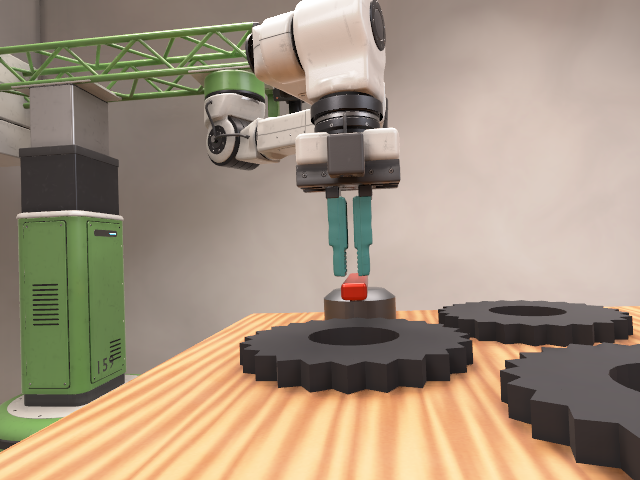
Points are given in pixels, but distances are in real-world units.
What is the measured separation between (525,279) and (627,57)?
0.86 m

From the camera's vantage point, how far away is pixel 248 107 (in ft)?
3.27

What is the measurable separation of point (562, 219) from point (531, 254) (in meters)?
0.16

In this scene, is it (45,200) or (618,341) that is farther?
(45,200)

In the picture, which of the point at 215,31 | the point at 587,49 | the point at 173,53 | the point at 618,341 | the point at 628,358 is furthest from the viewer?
the point at 173,53

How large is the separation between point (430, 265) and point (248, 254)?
27.25 inches

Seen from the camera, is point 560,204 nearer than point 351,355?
No

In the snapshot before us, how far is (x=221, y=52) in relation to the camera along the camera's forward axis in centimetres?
106.9

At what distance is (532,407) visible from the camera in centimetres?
20.2

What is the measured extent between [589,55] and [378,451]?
5.933 feet

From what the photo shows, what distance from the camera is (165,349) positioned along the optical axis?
1717 millimetres

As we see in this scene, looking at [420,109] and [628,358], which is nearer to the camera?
[628,358]

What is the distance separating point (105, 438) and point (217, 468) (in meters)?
0.07

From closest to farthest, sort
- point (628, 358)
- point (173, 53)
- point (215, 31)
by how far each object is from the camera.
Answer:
point (628, 358) → point (215, 31) → point (173, 53)

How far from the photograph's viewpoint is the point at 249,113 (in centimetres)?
100.7

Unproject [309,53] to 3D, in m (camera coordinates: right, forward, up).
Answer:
(-0.010, 0.404, 0.174)

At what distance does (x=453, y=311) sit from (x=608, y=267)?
136.4cm

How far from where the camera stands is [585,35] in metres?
1.55

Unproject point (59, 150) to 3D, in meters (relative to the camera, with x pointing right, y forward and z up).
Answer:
(-0.591, 0.982, 0.203)

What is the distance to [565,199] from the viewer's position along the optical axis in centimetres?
154.7

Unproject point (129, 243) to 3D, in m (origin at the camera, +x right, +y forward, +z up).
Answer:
(-0.767, 1.742, -0.014)

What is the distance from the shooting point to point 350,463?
0.18 meters

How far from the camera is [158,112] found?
1737mm
